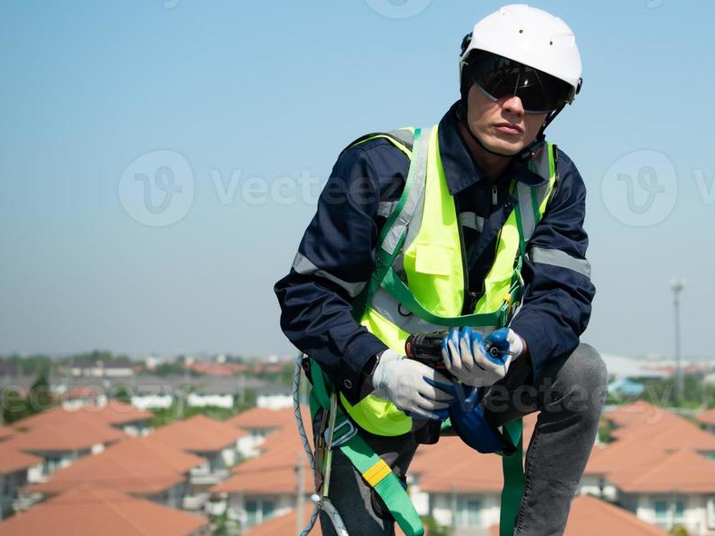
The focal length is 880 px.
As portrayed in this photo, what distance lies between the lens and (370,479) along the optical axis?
87.3 inches

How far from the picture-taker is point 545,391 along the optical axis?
220 centimetres

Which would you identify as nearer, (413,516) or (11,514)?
(413,516)

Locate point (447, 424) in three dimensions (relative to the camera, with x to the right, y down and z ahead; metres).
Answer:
(0.25, 0.43, 2.42)

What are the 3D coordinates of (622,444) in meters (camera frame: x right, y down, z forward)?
(14.91, 9.94, 48.84)

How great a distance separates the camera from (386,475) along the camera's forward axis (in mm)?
2219

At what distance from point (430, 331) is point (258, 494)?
43696 mm

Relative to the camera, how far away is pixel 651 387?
235 ft

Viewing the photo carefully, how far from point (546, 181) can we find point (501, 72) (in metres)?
0.33

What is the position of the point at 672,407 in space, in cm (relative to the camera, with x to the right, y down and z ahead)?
(2572, 1143, 7037)

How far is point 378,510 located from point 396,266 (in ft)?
2.06

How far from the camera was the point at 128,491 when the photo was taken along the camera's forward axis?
151 feet

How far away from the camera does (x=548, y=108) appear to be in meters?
2.29

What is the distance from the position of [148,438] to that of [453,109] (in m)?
59.6

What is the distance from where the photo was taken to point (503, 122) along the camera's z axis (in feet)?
7.43

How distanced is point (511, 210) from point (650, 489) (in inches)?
1677

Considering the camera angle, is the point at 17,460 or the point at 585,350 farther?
the point at 17,460

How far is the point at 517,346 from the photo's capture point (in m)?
2.04

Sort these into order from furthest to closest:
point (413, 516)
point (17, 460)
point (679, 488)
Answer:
point (17, 460)
point (679, 488)
point (413, 516)

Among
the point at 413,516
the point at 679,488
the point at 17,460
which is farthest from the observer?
the point at 17,460

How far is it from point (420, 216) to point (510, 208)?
273 mm

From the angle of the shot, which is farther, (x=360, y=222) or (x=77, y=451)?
(x=77, y=451)

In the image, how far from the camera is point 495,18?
2303 millimetres
